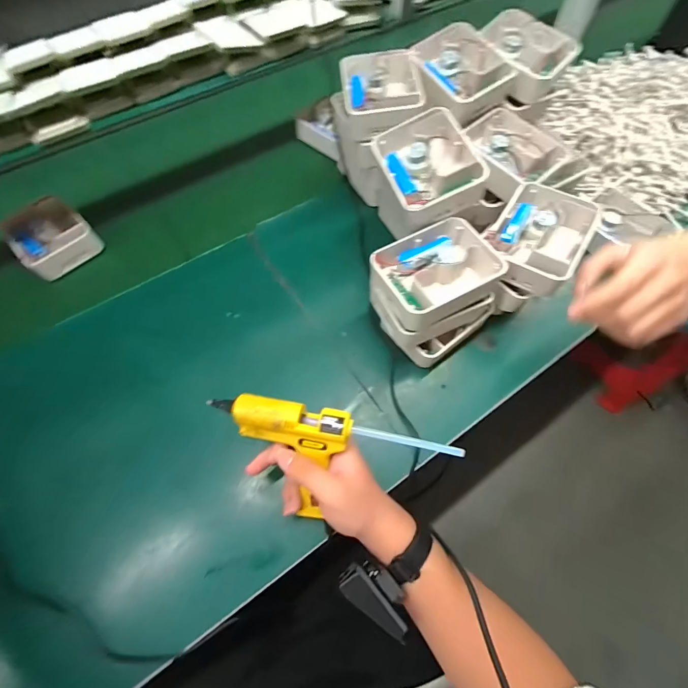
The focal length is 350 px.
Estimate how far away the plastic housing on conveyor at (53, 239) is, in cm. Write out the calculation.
Endpoints: (19, 261), (84, 218)
True size ≈ 12.2 cm
Apparent size = √((84 - 19)² + (261 - 218)²) = 78 px
Depth = focal length · true size / apparent size = 350 · 12.2 / 78 = 54.7 cm
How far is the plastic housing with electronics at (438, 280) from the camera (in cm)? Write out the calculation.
Endpoints: (370, 289), (478, 233)
True size ≈ 14.2 cm
Apparent size = √((478 - 370)² + (289 - 233)²) = 122 px
Depth = focal length · true size / apparent size = 350 · 14.2 / 122 = 40.7 cm
